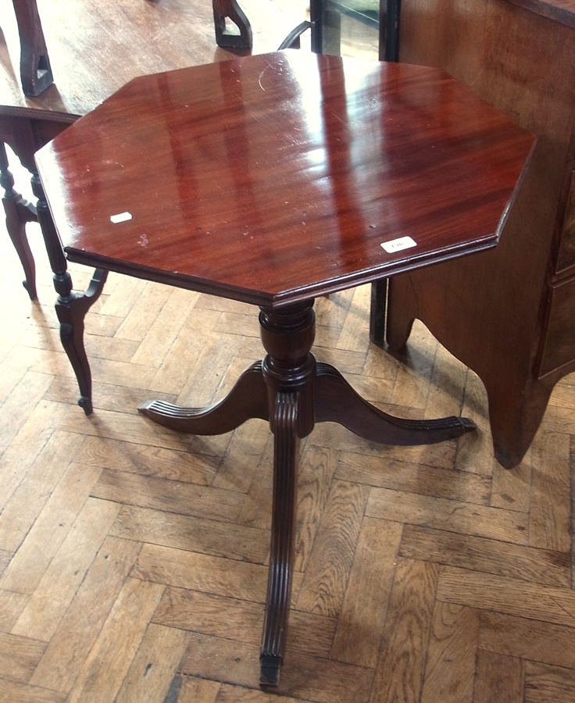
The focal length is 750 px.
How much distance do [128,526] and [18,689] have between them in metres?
0.41

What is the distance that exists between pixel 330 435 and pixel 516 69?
0.99 m

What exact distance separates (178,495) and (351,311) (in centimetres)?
86

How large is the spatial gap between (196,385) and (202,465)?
0.29 metres

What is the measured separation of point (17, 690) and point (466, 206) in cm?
124

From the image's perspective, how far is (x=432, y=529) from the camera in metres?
1.73

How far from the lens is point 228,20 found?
85.6 inches

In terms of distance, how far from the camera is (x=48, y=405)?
6.84ft

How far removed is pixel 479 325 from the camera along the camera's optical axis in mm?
1774

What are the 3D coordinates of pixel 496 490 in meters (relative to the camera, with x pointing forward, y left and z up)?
(1.81, -0.50, -0.34)

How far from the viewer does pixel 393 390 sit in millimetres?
2096

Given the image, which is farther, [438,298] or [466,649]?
[438,298]

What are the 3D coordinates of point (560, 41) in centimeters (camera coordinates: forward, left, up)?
(127, -46, 53)

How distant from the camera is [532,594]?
160 centimetres

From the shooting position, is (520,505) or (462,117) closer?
(462,117)

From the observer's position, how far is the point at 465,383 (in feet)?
6.89

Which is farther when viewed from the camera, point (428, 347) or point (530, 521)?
point (428, 347)

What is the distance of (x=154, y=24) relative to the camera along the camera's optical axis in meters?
1.98

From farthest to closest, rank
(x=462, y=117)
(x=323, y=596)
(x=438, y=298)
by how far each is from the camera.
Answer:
(x=438, y=298)
(x=323, y=596)
(x=462, y=117)

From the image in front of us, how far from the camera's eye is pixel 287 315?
1397 millimetres

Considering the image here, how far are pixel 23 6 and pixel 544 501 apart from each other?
1610mm

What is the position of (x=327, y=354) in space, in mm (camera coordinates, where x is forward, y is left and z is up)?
(2219, -119, -8)

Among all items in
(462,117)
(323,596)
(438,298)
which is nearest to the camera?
(462,117)
